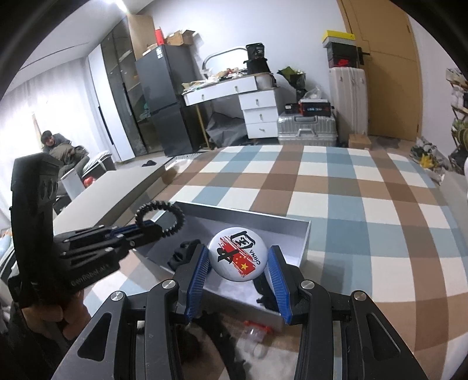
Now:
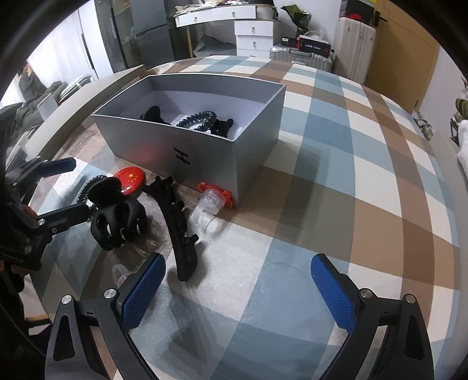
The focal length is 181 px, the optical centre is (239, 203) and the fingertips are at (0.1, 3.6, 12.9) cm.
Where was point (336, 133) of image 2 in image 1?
[354, 234]
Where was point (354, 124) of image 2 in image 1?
[370, 214]
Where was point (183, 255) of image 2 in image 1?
[236, 375]
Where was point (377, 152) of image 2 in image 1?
[392, 240]
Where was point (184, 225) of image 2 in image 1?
[232, 352]
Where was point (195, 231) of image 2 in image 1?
[243, 356]
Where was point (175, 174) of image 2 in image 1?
[220, 311]
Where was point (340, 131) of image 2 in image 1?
[358, 231]
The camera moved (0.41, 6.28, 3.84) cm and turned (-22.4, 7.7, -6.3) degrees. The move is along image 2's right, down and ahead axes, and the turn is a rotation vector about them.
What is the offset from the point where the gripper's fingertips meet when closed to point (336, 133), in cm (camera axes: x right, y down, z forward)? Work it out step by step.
Same point in image 1: (354, 234)
Lens distortion: too large to triangulate
Depth ≈ 19.6 cm
Right of the camera ≈ 12.5 cm
Down from the camera ≈ -9.0 cm
From the fingertips = (right, down, depth) − fingertips = (12.5, -9.0, 19.6) − (0.1, 3.6, 12.9) = (12.4, -12.6, 6.7) cm
If I closed now, would that point be between the fingertips? no
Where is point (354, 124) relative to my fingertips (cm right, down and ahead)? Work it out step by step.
Same point in image 1: (370, 214)
Lens distortion: too large to triangulate
Depth ≈ 21.1 cm
Right of the camera ≈ 17.3 cm
Down from the camera ≈ -11.8 cm
From the fingertips = (right, down, depth) − fingertips = (17.3, -11.8, 21.1) − (0.1, 3.6, 12.9) = (17.2, -15.4, 8.2) cm
If I closed now, would that point be between the fingertips? no
